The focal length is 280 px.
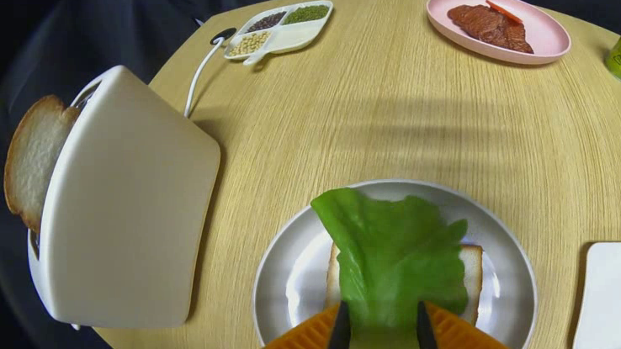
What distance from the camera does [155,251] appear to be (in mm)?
192

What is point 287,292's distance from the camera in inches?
7.79

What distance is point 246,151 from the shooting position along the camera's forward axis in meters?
0.294

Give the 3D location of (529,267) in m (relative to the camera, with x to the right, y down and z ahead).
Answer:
(0.144, 0.072, 0.132)

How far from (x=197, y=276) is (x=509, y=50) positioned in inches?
16.88

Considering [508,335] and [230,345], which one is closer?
[508,335]

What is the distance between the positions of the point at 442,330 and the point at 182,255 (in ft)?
0.707

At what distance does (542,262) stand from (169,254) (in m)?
0.312

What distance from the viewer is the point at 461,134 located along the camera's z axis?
227 mm

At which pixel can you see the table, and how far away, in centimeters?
[427,127], 24.1 centimeters

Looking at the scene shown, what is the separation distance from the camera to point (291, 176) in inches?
10.29

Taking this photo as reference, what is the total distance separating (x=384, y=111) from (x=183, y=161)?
0.198m

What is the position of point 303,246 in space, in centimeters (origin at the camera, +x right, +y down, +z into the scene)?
(-0.7, 6.4, 20.9)

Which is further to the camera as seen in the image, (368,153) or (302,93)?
(302,93)

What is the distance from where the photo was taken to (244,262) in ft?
0.777

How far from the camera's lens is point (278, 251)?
200 mm

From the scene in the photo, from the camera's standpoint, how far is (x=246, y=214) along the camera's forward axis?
25.8cm

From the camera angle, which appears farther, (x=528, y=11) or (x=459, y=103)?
(x=528, y=11)
